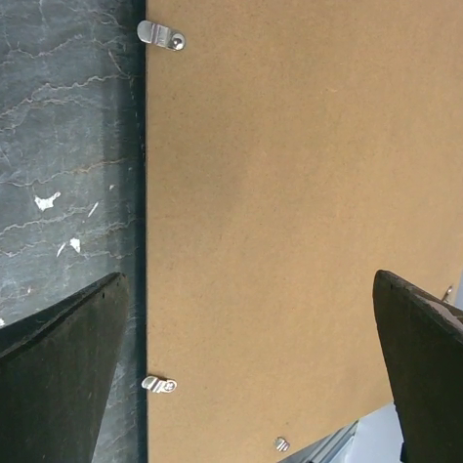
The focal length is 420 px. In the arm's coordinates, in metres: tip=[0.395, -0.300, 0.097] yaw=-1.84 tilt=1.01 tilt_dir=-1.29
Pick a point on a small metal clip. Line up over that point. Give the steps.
Small metal clip: at (154, 33)
Going straight down, the gripper lands at: (101, 226)
Error right in the image ≈ 0.027 m
Error up in the image ≈ 0.081 m
Image right, in the arm's axes = (cos(yaw), sin(yaw)) = (cos(-1.84), sin(-1.84)) = (-0.266, -0.964)
Image up, in the arm's axes = (-sin(yaw), cos(yaw)) = (0.964, -0.266)
Move = error right × image right + error up × image up = 0.027 × (-0.266, -0.964) + 0.081 × (0.964, -0.266) = (0.071, -0.048) m
Goal = tip + move = (0.395, -0.300) + (0.071, -0.048) = (0.466, -0.348) m
Length of the move = √(0.071² + (-0.048)²) = 0.086 m
Lined up before moving (within 0.02 m)? 0.086 ≥ 0.02, so no
